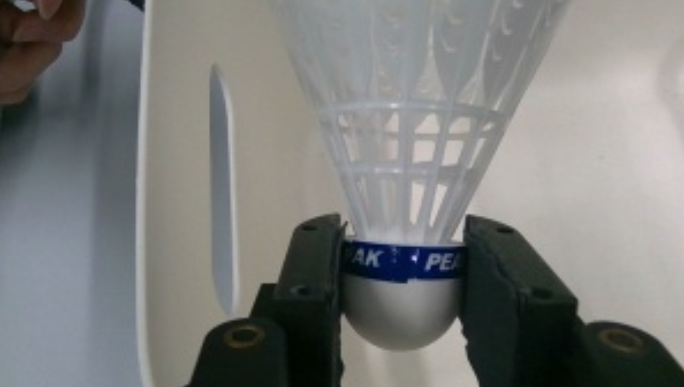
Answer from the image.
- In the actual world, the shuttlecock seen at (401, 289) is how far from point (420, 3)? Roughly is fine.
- 4 cm
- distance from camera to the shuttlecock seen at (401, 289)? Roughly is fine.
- About 8 cm from the camera.
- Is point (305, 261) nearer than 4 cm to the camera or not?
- no
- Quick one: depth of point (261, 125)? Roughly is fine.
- Roughly 20 cm.
